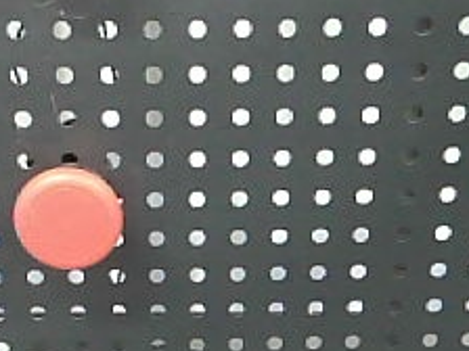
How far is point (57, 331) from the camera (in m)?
0.412
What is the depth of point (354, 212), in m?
0.392
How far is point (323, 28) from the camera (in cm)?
36.1
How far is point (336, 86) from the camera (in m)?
0.371
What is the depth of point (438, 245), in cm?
39.9
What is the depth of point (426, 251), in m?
0.400
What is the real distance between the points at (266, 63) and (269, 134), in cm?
2.6
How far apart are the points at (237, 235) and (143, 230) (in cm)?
3.6
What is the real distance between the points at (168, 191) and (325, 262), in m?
0.067
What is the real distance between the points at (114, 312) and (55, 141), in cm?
7.2
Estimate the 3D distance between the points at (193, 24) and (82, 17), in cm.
3.9
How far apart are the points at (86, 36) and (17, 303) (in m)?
0.107
